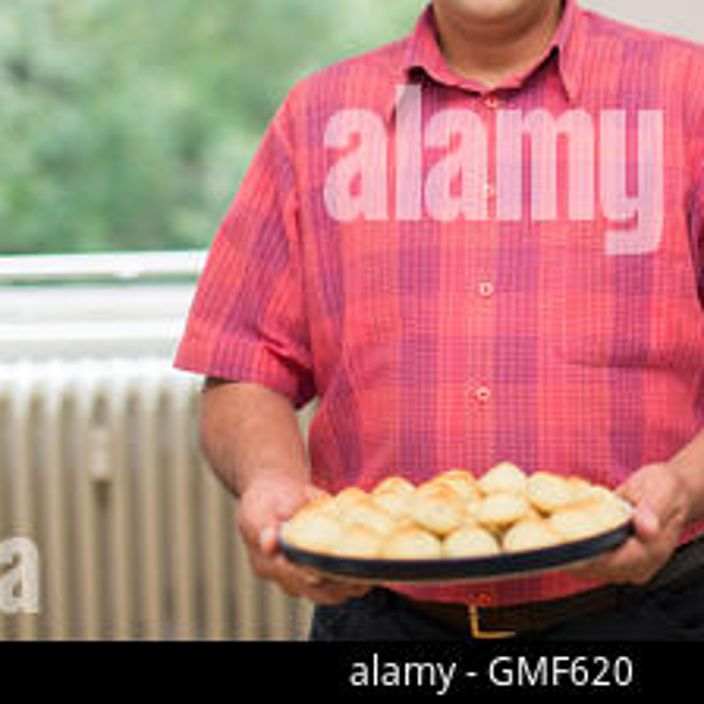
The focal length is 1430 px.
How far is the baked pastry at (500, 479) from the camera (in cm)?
107.5
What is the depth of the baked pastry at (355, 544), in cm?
98.6
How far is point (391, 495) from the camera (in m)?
1.066
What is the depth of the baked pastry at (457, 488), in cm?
107.6
